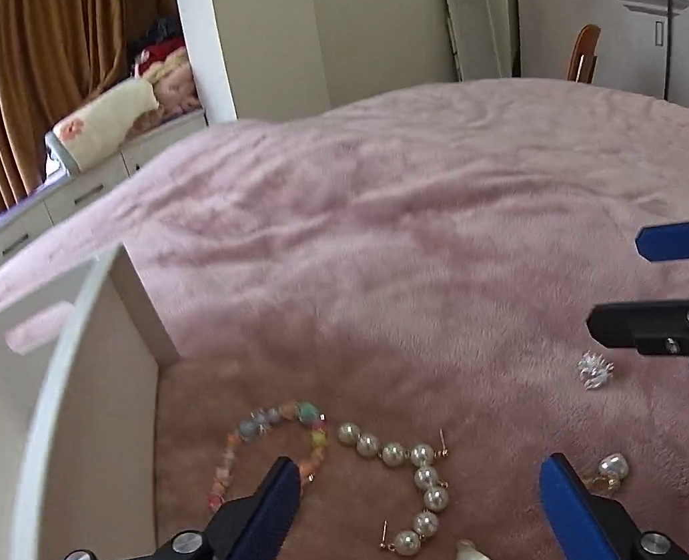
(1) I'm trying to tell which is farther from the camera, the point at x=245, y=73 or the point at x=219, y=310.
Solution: the point at x=245, y=73
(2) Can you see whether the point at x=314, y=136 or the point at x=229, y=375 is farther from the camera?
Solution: the point at x=314, y=136
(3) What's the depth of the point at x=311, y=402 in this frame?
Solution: 8.8 inches
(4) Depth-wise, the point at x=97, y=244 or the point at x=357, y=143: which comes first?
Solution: the point at x=357, y=143
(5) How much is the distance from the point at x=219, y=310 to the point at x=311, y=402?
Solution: 4.8 inches
